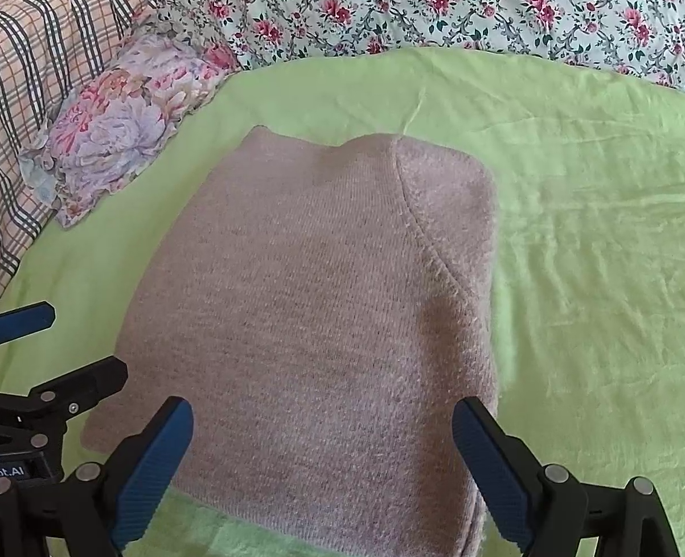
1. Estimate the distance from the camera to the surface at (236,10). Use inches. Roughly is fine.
18 in
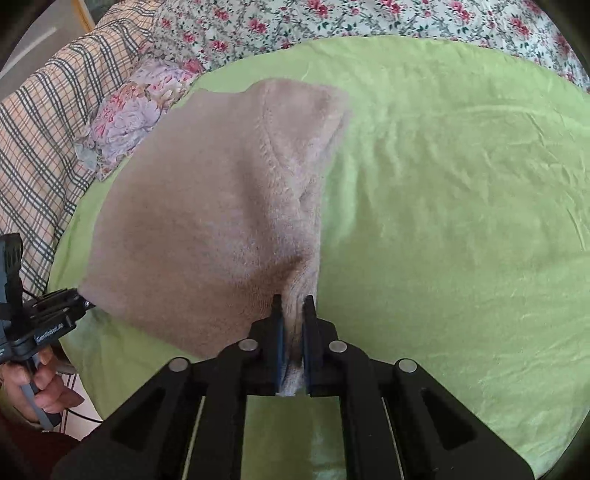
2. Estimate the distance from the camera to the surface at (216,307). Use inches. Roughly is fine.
5 in
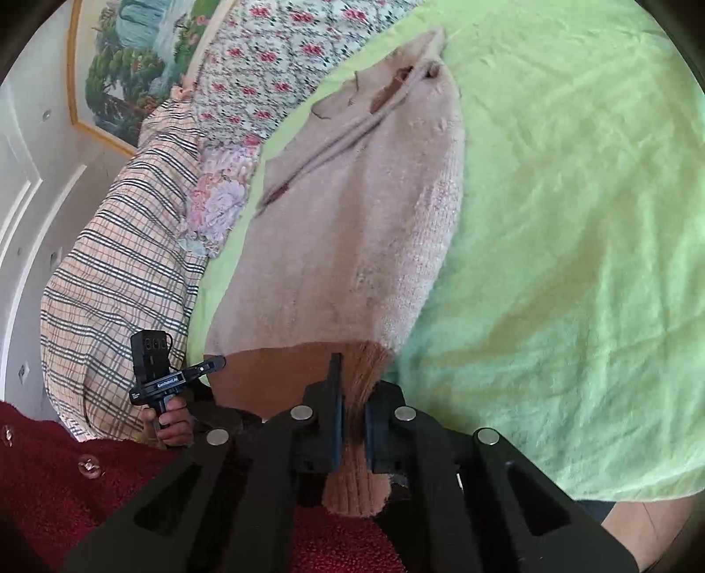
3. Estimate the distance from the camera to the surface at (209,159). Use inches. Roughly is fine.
31 in
